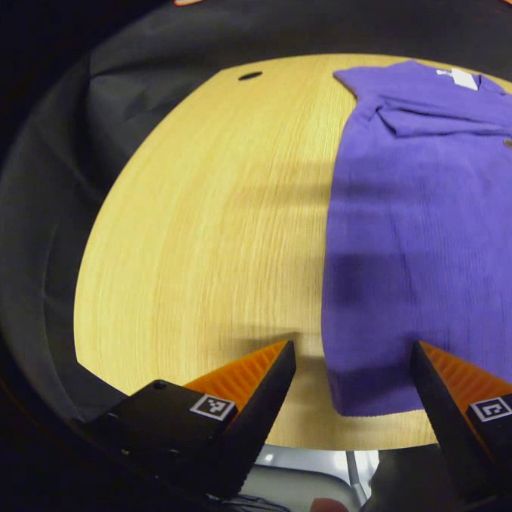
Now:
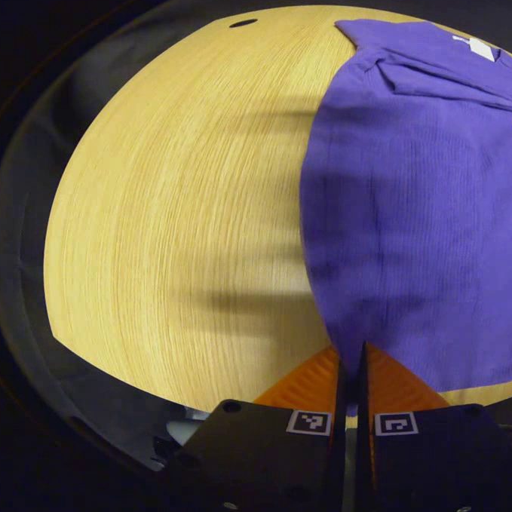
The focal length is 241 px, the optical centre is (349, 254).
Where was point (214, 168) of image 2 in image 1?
[289, 182]
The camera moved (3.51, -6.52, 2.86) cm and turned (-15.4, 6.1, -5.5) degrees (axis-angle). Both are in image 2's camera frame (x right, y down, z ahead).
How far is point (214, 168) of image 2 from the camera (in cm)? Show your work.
Match in image 1: (289, 182)
Lens distortion: too large to triangulate
Depth by eye ~ 15.6 cm
